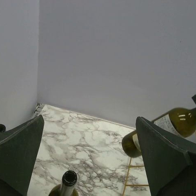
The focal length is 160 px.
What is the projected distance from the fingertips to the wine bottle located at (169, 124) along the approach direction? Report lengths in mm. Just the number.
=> 117
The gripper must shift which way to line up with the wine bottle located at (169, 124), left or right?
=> right
